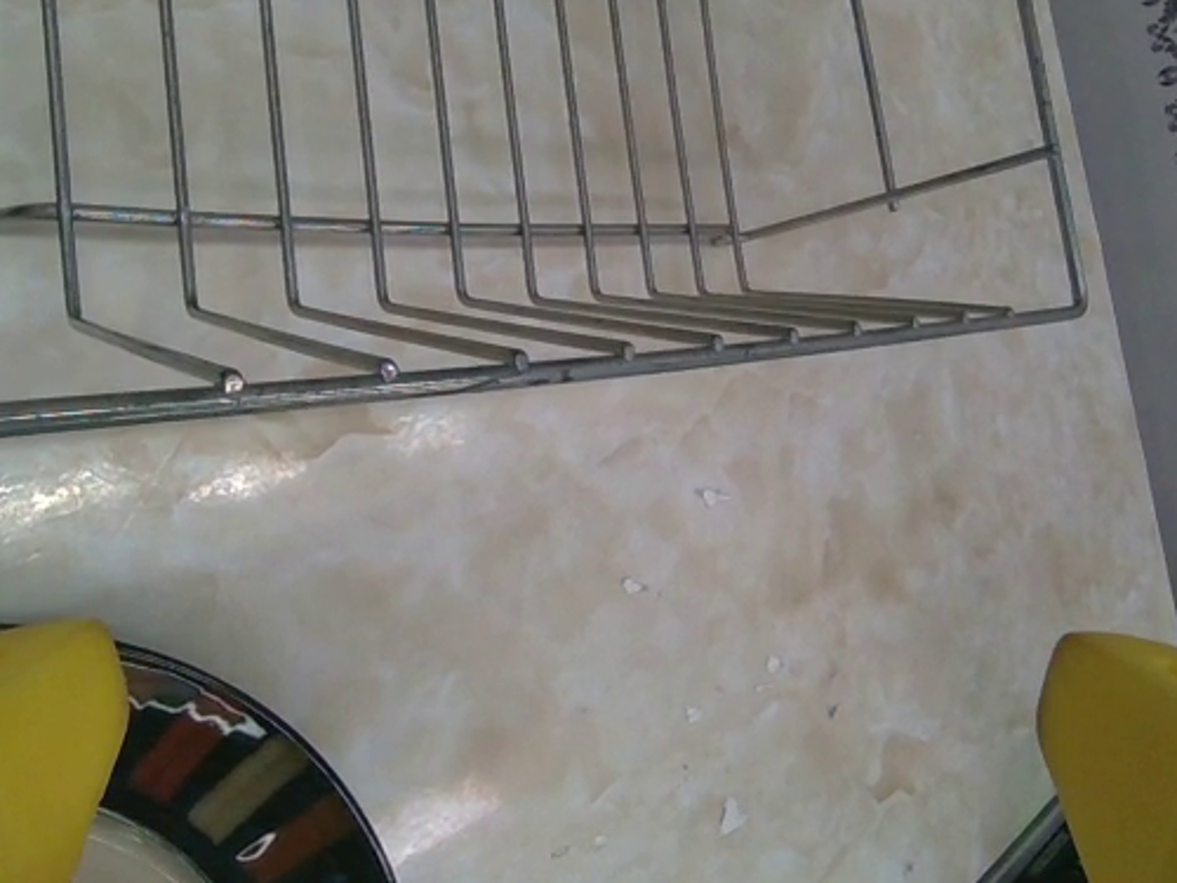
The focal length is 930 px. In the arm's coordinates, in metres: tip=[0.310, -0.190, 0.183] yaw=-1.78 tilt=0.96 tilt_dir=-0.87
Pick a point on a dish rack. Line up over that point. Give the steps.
Dish rack: pixel (693, 304)
Where the gripper would land: (111, 606)
Offset right in the image ~ 0.193 m
Offset up in the image ~ 0.108 m
Image right, in the arm's axes = (cos(yaw), sin(yaw)) = (cos(-1.78), sin(-1.78)) = (-0.208, -0.978)
Image up, in the arm's axes = (-sin(yaw), cos(yaw)) = (0.978, -0.208)
Move = offset right * image right + offset up * image up = 0.193 * (-0.208, -0.978) + 0.108 * (0.978, -0.208) = (0.065, -0.211) m
Goal = tip + move = (0.310, -0.190) + (0.065, -0.211) = (0.375, -0.401) m
Length of the move = sqrt(0.065**2 + (-0.211)**2) = 0.221 m
Lined up to begin with (within 0.02 m)? 0.221 >= 0.02, so no
